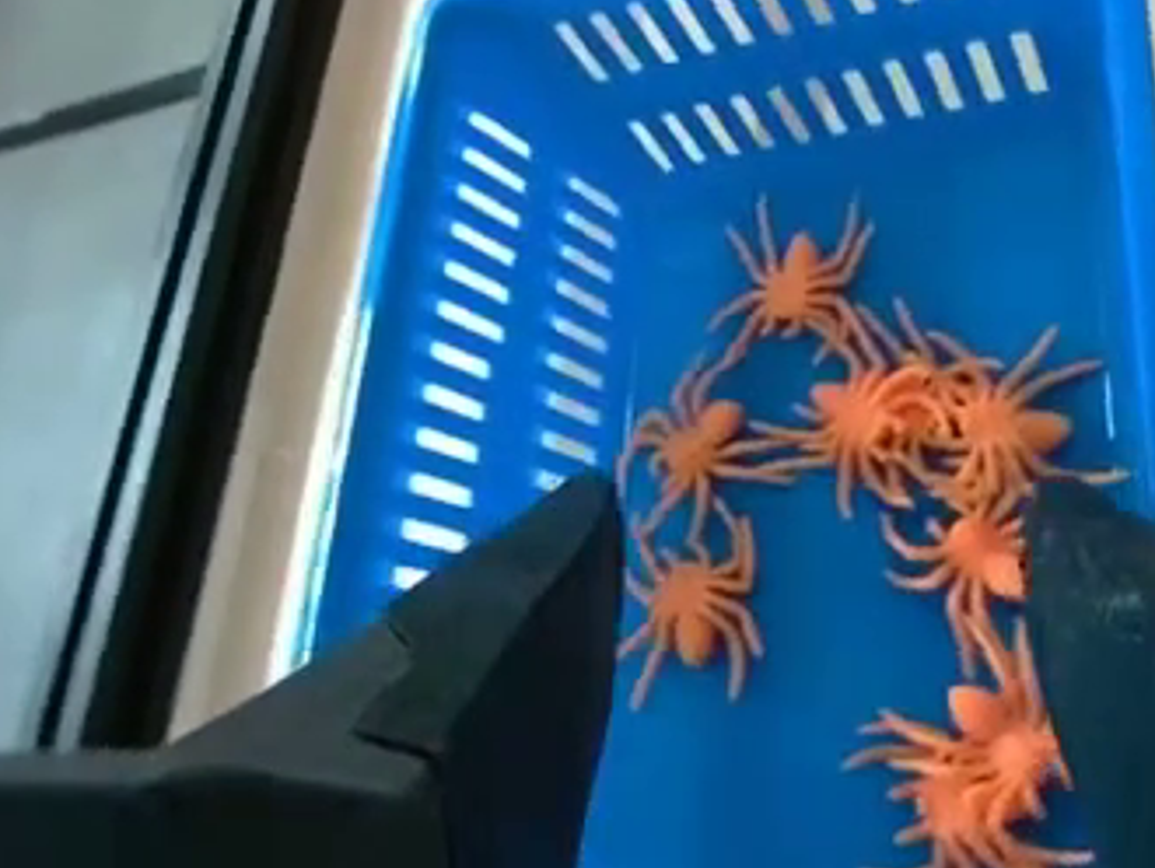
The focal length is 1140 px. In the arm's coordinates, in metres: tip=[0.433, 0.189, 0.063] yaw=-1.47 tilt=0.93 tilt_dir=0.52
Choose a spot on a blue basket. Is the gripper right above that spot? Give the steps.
Blue basket: at (789, 47)
Spot straight below the gripper: (1029, 656)
Error right in the picture ≈ -0.019 m
Error up in the picture ≈ 0.094 m
Picture right, in the arm's axes = (cos(yaw), sin(yaw)) = (cos(-1.47), sin(-1.47)) = (0.101, -0.995)
Picture up, in the arm's axes = (-sin(yaw), cos(yaw)) = (0.995, 0.101)
Move = error right × picture right + error up × picture up = -0.019 × (0.101, -0.995) + 0.094 × (0.995, 0.101) = (0.092, 0.028) m
Goal = tip + move = (0.433, 0.189) + (0.092, 0.028) = (0.525, 0.217) m
Distance to move = √(0.092² + 0.028²) = 0.096 m
Lined up (within 0.02 m)? 0.096 ≥ 0.02, so no
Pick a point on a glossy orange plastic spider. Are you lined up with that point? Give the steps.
Glossy orange plastic spider: at (978, 551)
Spot straight below the gripper: (1029, 656)
Error right in the picture ≈ -0.004 m
Error up in the picture ≈ 0.016 m
Picture right, in the arm's axes = (cos(yaw), sin(yaw)) = (cos(-1.47), sin(-1.47)) = (0.101, -0.995)
Picture up, in the arm's axes = (-sin(yaw), cos(yaw)) = (0.995, 0.101)
Move = error right × picture right + error up × picture up = -0.004 × (0.101, -0.995) + 0.016 × (0.995, 0.101) = (0.016, 0.006) m
Goal = tip + move = (0.433, 0.189) + (0.016, 0.006) = (0.449, 0.195) m
Distance to move = √(0.016² + 0.006²) = 0.017 m
Lined up (within 0.02 m)? 0.017 < 0.02, so yes
